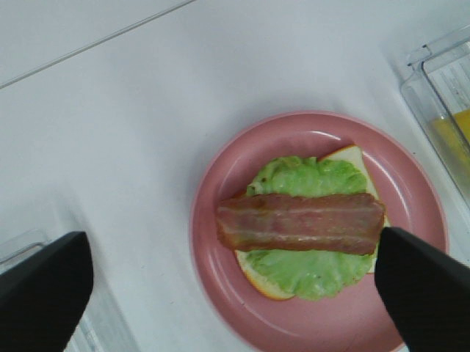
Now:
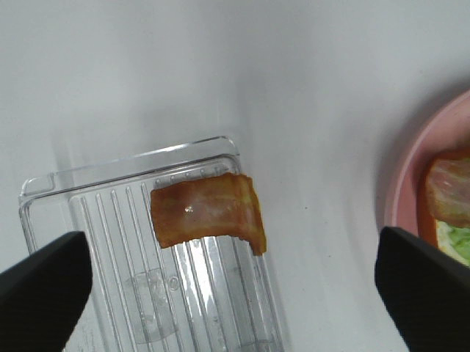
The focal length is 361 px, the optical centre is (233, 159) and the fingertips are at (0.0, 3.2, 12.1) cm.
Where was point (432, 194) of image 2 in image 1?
[221, 230]
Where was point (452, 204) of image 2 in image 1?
[239, 233]
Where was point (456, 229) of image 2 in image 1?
[250, 253]
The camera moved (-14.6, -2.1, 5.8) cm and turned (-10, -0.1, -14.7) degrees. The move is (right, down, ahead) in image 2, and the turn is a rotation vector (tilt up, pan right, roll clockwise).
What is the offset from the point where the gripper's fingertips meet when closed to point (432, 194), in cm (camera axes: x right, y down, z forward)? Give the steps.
In image 1: (221, 230)
Lens distortion: small
Corrected for the turn = (221, 230) rotated by (10, 0.1, 14.7) degrees = (212, 162)
Disparity in x = 212 − 432 = -220 px
Pixels from centre = 212 − 233 = -21 px
Depth = (focal length × move right − pixels from centre × move ahead) / disparity = (361 × (-14.6) − (-21) × 5.8) / (-220) = (-5270.6 − (-121.8)) / (-220) = -5148.8 / (-220) = 23.4 cm
Right of the camera ≈ 12.7 cm
Down from the camera ≈ 2.2 cm
Offset = (right, down, depth) − fingertips = (12.7, 2.2, 23.4) − (0.0, 3.2, 12.1) = (12.7, -1.0, 11.3) cm
Would closing now pinch that exact spot? no
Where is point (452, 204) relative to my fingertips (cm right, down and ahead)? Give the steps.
In image 1: (239, 233)
Lens distortion: small
Corrected for the turn = (239, 233) rotated by (10, 0.1, 14.7) degrees = (229, 169)
Disparity in x = 229 − 452 = -223 px
Pixels from centre = 229 − 233 = -4 px
Depth = (focal length × move right − pixels from centre × move ahead) / disparity = (361 × (-14.6) − (-4) × 5.8) / (-223) = (-5270.6 − (-23.2)) / (-223) = -5247.4 / (-223) = 23.5 cm
Right of the camera ≈ 14.1 cm
Down from the camera ≈ 2.8 cm
Offset = (right, down, depth) − fingertips = (14.1, 2.8, 23.5) − (0.0, 3.2, 12.1) = (14.1, -0.4, 11.4) cm
Would closing now pinch that exact spot? no
